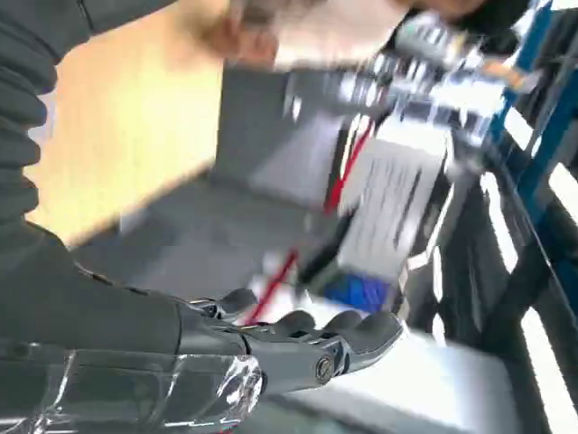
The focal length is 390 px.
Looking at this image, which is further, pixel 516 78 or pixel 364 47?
pixel 516 78

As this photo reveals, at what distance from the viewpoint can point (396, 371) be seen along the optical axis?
3682 millimetres

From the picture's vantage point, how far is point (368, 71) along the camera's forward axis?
2.32m

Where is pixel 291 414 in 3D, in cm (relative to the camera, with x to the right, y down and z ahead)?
(2.5, 188.4, 368.9)

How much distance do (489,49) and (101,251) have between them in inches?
88.44

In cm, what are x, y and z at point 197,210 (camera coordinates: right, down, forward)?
(-38.6, -2.8, 166.6)

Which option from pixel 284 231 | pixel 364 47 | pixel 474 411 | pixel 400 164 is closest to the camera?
pixel 364 47

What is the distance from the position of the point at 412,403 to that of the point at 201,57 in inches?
138.59

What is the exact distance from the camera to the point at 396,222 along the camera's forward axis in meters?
8.39

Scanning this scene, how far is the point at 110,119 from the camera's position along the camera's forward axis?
52.0 centimetres

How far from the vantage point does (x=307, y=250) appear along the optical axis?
1.60m

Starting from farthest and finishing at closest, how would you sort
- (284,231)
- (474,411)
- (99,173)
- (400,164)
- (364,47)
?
(400,164), (474,411), (284,231), (364,47), (99,173)

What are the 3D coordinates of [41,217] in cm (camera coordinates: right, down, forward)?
(-28.1, 0.1, 45.0)

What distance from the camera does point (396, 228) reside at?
8.43 meters

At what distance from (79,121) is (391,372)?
377.8 cm

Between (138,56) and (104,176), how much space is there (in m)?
0.17

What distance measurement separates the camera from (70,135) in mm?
461

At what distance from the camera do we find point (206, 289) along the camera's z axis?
10.397 ft

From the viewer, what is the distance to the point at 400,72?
226.3 centimetres

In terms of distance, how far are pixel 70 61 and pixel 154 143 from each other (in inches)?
8.20

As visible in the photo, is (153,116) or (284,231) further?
(284,231)

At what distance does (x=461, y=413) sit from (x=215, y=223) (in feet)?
9.81
